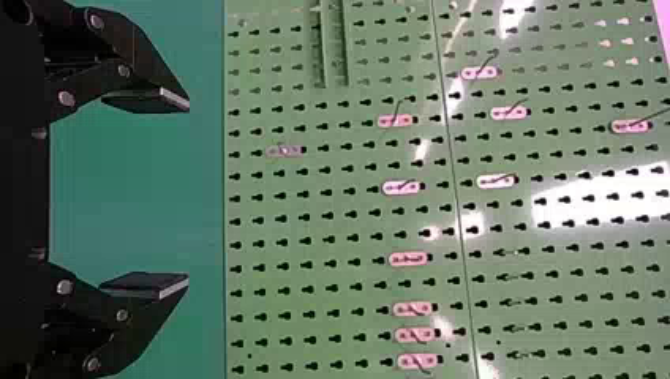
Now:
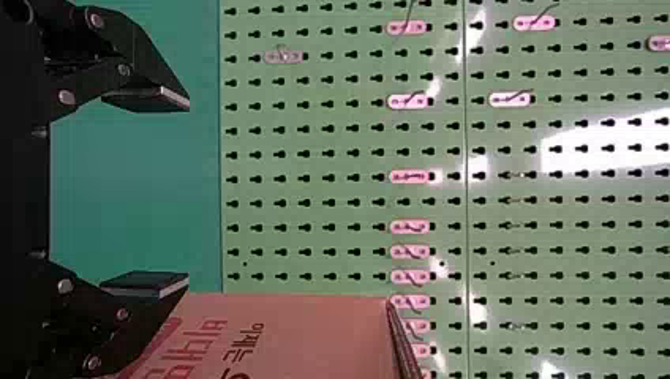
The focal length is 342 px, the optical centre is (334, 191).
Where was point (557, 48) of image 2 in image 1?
[531, 133]
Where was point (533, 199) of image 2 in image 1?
[530, 275]
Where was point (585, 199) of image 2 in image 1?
[580, 273]
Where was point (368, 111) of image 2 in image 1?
[365, 197]
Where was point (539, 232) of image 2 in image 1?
[540, 308]
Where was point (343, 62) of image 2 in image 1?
[339, 153]
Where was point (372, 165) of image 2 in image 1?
[371, 248]
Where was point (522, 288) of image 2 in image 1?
[531, 367]
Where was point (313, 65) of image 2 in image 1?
[311, 157]
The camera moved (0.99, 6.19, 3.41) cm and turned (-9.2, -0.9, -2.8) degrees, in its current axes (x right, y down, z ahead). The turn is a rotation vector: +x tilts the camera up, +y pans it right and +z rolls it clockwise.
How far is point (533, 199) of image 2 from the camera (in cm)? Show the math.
Same point in image 1: (530, 275)
Lens distortion: small
Without the rotation = (530, 275) rotated by (9.2, 0.9, 2.8) degrees = (529, 228)
Disparity in y = 228 − 199 = 29 px
Pixels from centre = 228 − 191 = 37 px
Depth = (focal length × move down − pixels from centre × move ahead) / disparity = (342 × 6.19 − 37 × 3.41) / 29 = (2116.98 − 126.17) / 29 = 1990.81 / 29 = 68.6 cm
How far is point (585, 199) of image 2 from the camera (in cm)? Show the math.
Same point in image 1: (580, 273)
Lens distortion: small
Without the rotation = (580, 273) rotated by (9.2, 0.9, 2.8) degrees = (578, 229)
Disparity in y = 229 − 199 = 30 px
Pixels from centre = 229 − 191 = 38 px
Depth = (focal length × move down − pixels from centre × move ahead) / disparity = (342 × 6.19 − 38 × 3.41) / 30 = (2116.98 − 129.58) / 30 = 1987.4 / 30 = 66.2 cm
